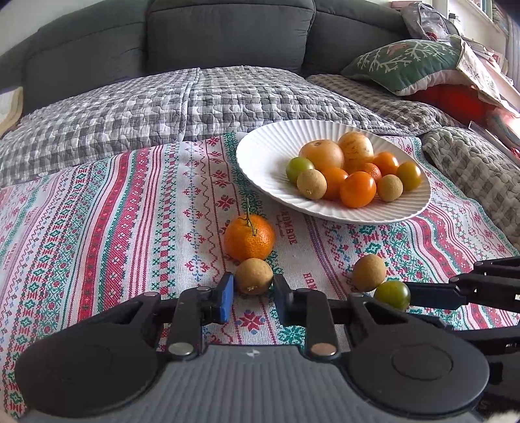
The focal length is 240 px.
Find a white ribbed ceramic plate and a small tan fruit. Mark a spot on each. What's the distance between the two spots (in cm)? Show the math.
White ribbed ceramic plate: pixel (264, 152), depth ≈ 26.3 cm
Small tan fruit: pixel (253, 273), depth ≈ 15.6 cm
Offset in the image plane ≈ 11.3 cm
Depth offset = 26.3 − 15.6 = 10.7 cm
Straight-line distance = √(offset in the image plane² + depth offset²) = √(11.3² + 10.7²) = 15.6 cm
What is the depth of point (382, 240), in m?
0.196
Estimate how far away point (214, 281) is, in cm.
16.9
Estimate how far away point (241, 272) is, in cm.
15.8
